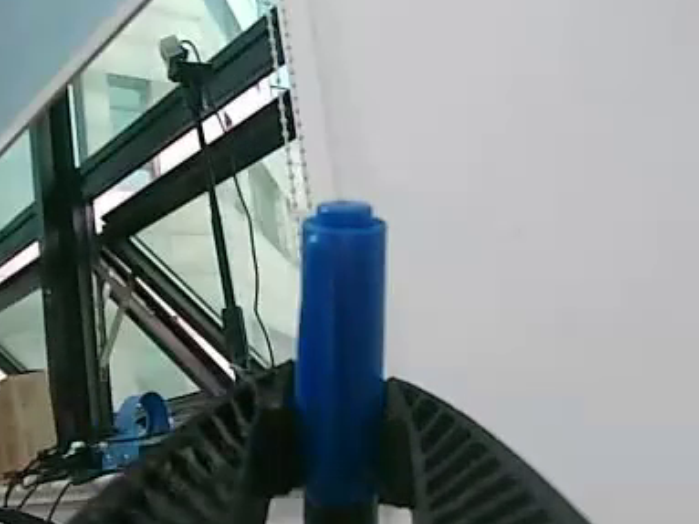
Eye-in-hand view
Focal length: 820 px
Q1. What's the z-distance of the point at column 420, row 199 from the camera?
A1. The point at column 420, row 199 sits about 0.647m away.

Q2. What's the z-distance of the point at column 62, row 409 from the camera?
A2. The point at column 62, row 409 sits about 1.407m away.

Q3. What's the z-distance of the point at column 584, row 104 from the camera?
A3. The point at column 584, row 104 sits about 0.533m away.

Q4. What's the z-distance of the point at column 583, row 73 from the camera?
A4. The point at column 583, row 73 sits about 0.534m away.

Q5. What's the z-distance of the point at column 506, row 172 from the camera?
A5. The point at column 506, row 172 sits about 0.583m away.

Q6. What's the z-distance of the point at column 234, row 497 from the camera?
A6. The point at column 234, row 497 sits about 0.099m away.

